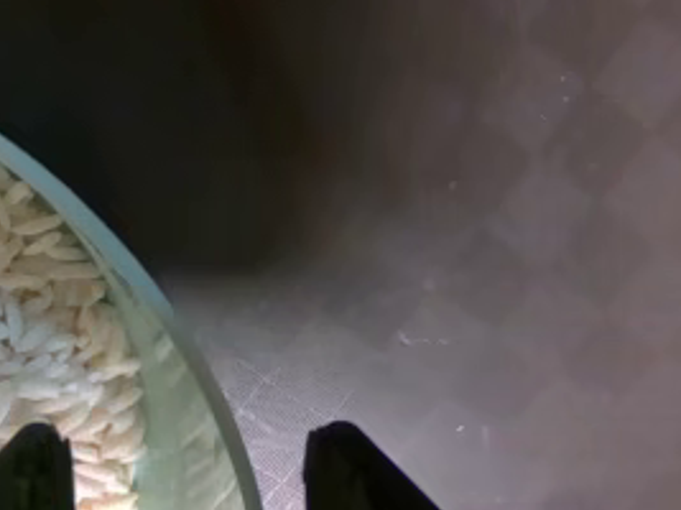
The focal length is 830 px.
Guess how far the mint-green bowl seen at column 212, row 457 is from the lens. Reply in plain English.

0.099m.

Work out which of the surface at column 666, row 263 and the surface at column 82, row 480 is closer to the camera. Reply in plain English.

The surface at column 82, row 480 is nearer.

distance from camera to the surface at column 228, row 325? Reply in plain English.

About 0.122m.

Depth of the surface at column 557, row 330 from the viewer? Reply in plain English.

It's roughly 0.135m from the lens.

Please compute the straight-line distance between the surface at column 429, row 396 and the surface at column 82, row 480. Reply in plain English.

It's about 0.053m.

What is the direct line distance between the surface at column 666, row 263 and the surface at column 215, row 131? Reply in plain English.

0.072m or so.

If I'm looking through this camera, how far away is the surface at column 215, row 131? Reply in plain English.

I'd say 0.113m.

